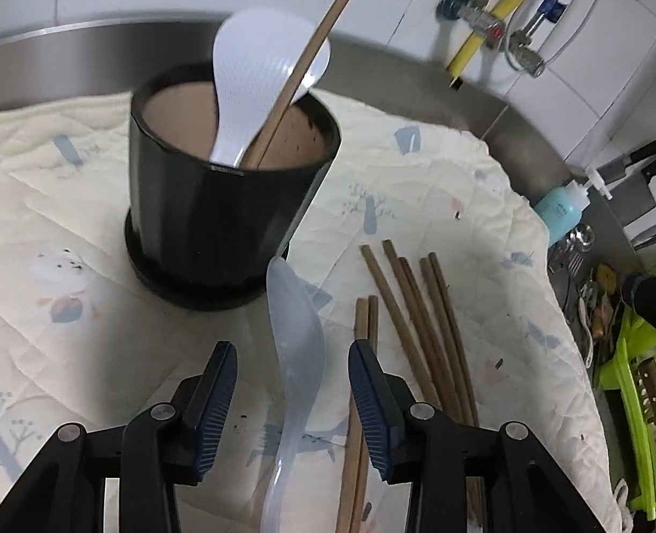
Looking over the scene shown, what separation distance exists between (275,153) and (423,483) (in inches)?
6.83

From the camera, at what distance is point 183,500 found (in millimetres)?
127

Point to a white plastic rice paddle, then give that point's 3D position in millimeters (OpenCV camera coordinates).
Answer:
[259,78], at (-36, -106, 161)

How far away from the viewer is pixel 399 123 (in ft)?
1.19

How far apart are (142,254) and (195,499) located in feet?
0.47

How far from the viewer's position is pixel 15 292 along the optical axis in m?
0.13

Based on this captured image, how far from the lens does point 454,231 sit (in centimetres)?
34.7

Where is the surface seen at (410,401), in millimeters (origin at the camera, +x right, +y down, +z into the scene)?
(24, 38, 86)

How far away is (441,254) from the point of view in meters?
0.32

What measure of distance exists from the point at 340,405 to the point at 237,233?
4.90 inches

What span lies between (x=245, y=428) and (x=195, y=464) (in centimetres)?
11.3

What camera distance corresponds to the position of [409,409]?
0.266ft

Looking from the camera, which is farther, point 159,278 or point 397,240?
point 397,240

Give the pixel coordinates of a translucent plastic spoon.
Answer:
(297,362)

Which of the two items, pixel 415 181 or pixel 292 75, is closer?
pixel 292 75

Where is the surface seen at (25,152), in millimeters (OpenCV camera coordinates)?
(-236, -91, 165)

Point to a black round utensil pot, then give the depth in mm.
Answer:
(233, 218), 133 mm

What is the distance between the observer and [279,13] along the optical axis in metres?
0.15

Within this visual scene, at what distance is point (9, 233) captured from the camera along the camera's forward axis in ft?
0.48

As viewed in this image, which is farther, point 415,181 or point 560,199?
point 560,199
